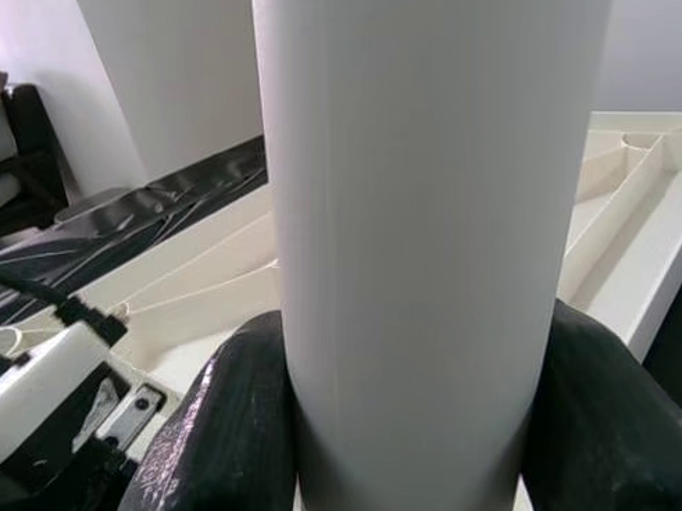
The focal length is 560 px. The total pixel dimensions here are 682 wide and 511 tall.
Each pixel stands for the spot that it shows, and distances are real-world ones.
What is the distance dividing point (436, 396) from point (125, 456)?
0.181 metres

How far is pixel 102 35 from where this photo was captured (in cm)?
97.7

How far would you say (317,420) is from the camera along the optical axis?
0.223 ft

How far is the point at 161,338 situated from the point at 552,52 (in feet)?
1.184

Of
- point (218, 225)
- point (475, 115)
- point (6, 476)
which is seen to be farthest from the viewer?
point (218, 225)

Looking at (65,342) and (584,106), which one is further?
(65,342)

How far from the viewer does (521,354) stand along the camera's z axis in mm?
64

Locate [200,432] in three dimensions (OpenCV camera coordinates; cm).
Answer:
(-1.5, 1.9, 6.0)

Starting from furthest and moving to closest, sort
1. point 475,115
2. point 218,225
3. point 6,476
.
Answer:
point 218,225 > point 6,476 > point 475,115

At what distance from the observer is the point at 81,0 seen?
0.946 meters

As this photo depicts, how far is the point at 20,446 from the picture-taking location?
0.152 metres

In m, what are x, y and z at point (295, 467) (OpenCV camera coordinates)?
(-0.006, 0.028, 0.073)

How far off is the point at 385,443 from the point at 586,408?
0.023 meters

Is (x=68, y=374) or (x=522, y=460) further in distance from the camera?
(x=68, y=374)

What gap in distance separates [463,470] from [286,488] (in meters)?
0.022

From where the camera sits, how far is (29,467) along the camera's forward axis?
0.152 metres

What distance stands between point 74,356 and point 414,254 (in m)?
0.143

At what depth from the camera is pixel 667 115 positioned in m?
0.470

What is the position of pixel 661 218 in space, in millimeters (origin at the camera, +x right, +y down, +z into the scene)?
(233, -27, 397)

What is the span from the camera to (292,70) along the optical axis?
0.193ft

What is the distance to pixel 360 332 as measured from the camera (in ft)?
0.199

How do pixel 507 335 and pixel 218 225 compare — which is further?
pixel 218 225
